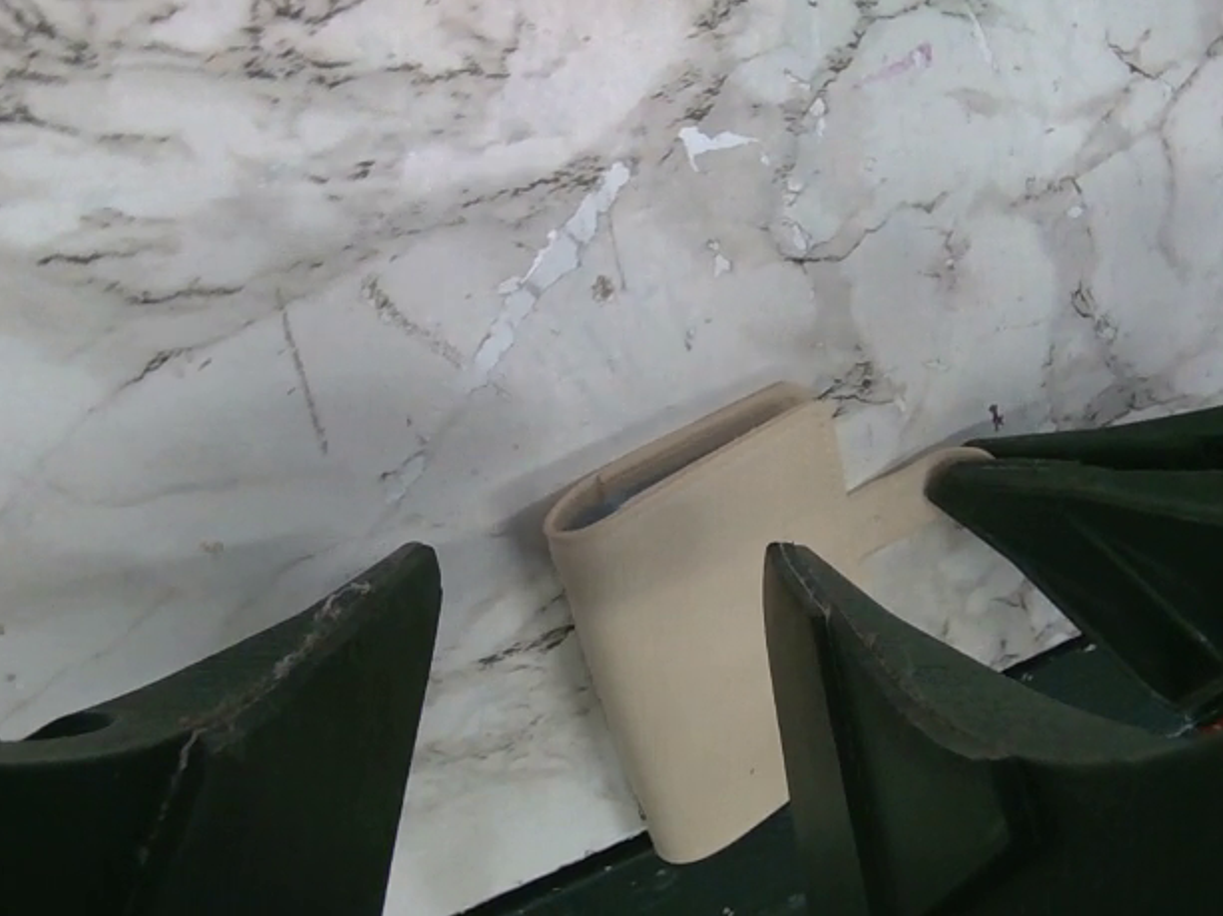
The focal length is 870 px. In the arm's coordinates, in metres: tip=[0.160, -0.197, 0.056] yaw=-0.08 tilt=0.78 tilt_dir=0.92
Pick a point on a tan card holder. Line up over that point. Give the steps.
Tan card holder: pixel (665, 523)
Where the gripper would land: (509, 493)
Offset right in the image ≈ 0.029 m
Offset up in the image ≈ -0.007 m
Image right, in the arm's axes = (cos(yaw), sin(yaw)) = (cos(-0.08), sin(-0.08)) = (0.997, -0.080)
Image up, in the arm's axes = (-sin(yaw), cos(yaw)) = (0.080, 0.997)
Move = offset right * image right + offset up * image up = 0.029 * (0.997, -0.080) + (-0.007) * (0.080, 0.997) = (0.028, -0.009) m
Goal = tip + move = (0.160, -0.197) + (0.028, -0.009) = (0.188, -0.206) m
Length of the move = sqrt(0.028^2 + (-0.009)^2) = 0.029 m
Already lined up (within 0.02 m)? 0.029 >= 0.02, so no
